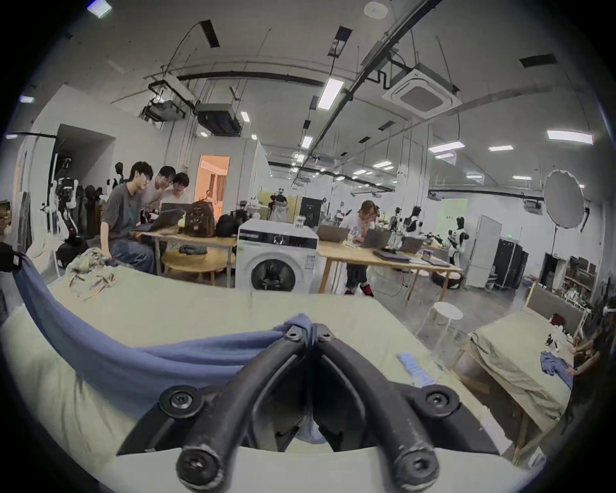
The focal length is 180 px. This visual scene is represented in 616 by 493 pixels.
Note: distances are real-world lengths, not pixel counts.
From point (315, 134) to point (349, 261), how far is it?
25.687ft

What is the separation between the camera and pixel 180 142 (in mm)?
4137

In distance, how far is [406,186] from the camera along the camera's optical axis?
216.82 inches

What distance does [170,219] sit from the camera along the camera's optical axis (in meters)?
1.24

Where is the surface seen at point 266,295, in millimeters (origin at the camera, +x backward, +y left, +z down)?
(-907, 215, 254)

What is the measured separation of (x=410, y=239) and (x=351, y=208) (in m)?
6.42

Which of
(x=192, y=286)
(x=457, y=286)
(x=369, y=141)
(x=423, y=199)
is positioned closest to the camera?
(x=192, y=286)

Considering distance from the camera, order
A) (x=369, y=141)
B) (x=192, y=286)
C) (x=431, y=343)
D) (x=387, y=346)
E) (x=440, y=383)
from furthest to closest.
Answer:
(x=369, y=141)
(x=431, y=343)
(x=192, y=286)
(x=387, y=346)
(x=440, y=383)

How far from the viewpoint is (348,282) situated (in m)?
2.10

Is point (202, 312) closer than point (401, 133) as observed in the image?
Yes

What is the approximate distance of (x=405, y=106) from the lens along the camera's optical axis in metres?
2.30

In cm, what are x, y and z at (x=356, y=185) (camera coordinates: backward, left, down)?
(-798.0, -227.3, -284.5)

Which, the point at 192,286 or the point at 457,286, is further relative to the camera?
the point at 457,286

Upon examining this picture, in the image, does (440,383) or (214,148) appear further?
(214,148)

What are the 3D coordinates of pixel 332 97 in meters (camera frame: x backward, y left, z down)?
(-2.820, -0.483, -2.976)

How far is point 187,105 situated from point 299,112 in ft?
13.99

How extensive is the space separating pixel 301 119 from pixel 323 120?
92.3cm

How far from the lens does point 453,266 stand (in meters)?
1.64

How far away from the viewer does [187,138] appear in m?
4.30

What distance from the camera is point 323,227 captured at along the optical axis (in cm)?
161.0

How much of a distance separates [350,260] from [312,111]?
23.308 feet

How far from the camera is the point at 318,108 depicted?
5721mm

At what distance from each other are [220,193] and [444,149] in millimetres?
6892
